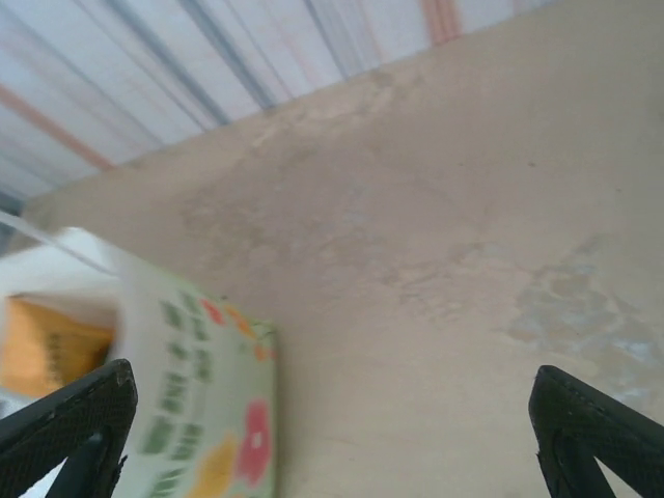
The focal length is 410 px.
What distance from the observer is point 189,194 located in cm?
61.9

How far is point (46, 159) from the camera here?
2.398ft

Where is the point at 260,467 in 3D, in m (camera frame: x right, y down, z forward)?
(-0.054, 0.175, 0.322)

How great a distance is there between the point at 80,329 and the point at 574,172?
45.5 centimetres

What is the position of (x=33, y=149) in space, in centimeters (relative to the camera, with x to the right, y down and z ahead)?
(-52.0, -17.0, 71.1)

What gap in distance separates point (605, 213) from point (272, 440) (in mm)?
354

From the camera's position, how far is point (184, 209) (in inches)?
24.05

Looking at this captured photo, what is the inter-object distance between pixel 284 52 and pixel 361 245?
0.290m

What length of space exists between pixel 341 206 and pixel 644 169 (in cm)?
29.5

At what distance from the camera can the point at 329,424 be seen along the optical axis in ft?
1.259

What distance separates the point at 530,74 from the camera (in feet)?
1.483

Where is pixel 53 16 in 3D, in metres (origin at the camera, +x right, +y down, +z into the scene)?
(-0.340, -0.284, 0.499)

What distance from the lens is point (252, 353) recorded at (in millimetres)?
344

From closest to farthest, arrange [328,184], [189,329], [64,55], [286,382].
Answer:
1. [189,329]
2. [286,382]
3. [328,184]
4. [64,55]

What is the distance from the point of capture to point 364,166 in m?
0.497

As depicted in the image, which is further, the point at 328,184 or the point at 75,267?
the point at 328,184

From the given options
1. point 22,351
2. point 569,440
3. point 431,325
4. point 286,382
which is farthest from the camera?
point 286,382

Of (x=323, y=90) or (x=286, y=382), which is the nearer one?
(x=286, y=382)

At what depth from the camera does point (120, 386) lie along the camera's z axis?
0.299ft

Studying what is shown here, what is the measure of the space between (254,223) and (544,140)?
347mm

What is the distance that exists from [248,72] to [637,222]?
49.3 centimetres

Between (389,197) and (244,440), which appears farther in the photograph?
(389,197)

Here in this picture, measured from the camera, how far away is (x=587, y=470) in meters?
0.078
